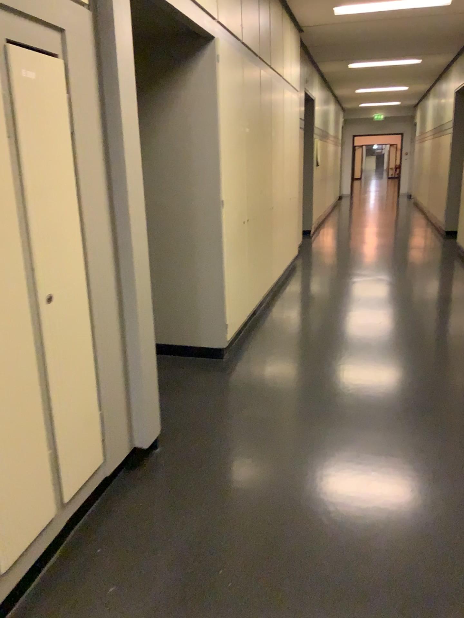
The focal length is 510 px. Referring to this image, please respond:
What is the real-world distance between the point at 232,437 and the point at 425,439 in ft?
3.27

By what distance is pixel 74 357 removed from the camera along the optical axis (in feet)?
6.40

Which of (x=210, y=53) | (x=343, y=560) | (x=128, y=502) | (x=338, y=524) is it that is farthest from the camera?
(x=210, y=53)

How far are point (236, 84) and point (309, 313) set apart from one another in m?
2.08

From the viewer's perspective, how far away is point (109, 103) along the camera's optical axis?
2.01 metres

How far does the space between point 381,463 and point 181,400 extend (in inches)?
49.0

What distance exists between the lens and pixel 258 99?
178 inches

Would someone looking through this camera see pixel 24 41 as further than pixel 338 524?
No

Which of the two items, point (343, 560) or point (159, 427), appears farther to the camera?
point (159, 427)

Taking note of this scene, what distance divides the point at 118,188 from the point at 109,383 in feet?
2.76

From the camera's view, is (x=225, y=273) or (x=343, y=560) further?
(x=225, y=273)

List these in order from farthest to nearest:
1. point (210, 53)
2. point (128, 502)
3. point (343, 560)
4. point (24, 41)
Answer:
point (210, 53) → point (128, 502) → point (343, 560) → point (24, 41)

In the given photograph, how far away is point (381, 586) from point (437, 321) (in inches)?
122

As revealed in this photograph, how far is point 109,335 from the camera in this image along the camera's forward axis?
7.23 feet

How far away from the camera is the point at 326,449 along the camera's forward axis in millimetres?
2578

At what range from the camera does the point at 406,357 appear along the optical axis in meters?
3.75

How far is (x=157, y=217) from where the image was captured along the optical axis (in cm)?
360

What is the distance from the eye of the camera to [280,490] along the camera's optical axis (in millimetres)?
2264

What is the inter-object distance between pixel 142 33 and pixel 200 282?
164 cm

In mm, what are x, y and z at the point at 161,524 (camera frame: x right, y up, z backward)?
(-277, -891, -2062)

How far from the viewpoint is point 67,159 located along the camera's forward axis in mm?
1815

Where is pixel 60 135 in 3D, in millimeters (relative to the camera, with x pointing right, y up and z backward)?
(-588, 577, -1771)

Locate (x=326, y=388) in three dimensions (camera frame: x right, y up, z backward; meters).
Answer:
(0.61, -0.55, -3.27)
